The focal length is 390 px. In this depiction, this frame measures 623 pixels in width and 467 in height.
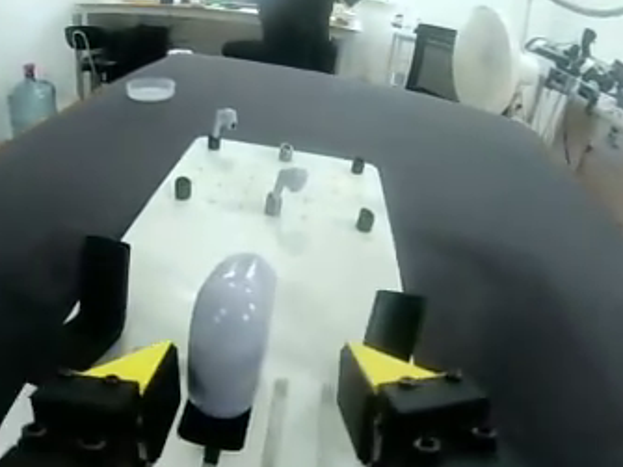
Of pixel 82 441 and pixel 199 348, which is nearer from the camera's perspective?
pixel 82 441

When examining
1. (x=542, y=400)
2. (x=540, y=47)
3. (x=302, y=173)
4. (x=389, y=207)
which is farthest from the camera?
(x=540, y=47)

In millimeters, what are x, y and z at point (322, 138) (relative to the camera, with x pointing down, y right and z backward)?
(-94, 12, -384)

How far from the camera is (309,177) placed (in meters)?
0.30

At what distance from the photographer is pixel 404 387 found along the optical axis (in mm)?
87

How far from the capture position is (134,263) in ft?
0.62

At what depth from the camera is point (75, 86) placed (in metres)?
2.06

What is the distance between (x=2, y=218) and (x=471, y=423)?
0.888 ft

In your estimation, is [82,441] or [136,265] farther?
[136,265]

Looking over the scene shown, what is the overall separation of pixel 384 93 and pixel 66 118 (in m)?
0.46

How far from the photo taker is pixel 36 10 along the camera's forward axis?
1479 mm

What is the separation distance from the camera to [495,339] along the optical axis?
19.8 cm

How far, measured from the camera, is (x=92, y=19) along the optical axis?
189.6 centimetres

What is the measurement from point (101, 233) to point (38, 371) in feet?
0.33

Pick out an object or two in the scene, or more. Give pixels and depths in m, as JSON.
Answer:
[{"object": "pale earbud case", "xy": [231, 333], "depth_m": 0.102}, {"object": "white board", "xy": [285, 229], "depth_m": 0.237}]

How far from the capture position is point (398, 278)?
22.1 centimetres

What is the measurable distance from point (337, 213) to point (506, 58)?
92.3 centimetres

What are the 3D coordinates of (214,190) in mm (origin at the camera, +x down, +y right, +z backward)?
(-29, -65, -259)
